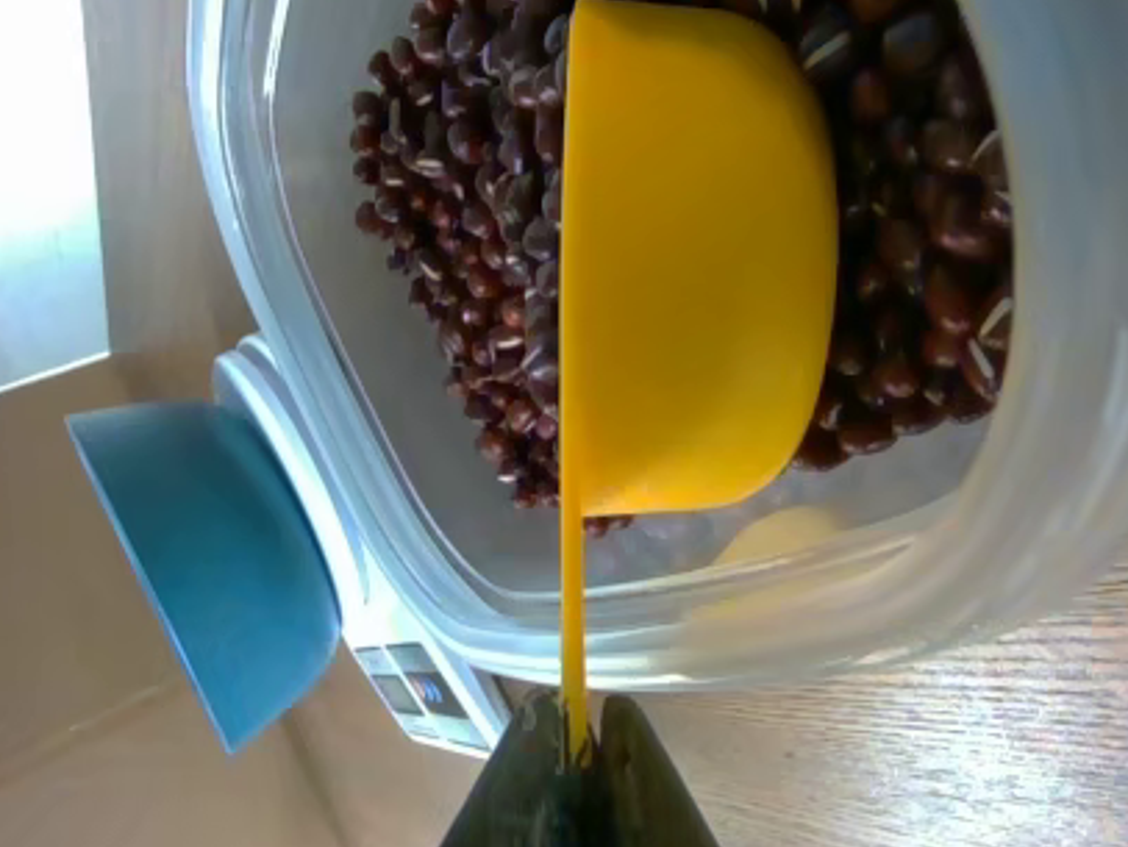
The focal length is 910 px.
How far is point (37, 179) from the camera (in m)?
0.722
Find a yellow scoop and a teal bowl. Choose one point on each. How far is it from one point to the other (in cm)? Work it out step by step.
Yellow scoop: at (698, 195), depth ≈ 9.0 cm
Teal bowl: at (179, 462), depth ≈ 36.1 cm
Difference in the image plane ≈ 18.3 cm
Depth difference = 36.1 − 9.0 = 27.1 cm
Total distance = √(difference in the image plane² + depth difference²) = √(18.3² + 27.1²) = 32.7 cm
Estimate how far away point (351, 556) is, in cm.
38.3
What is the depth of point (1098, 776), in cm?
15.2
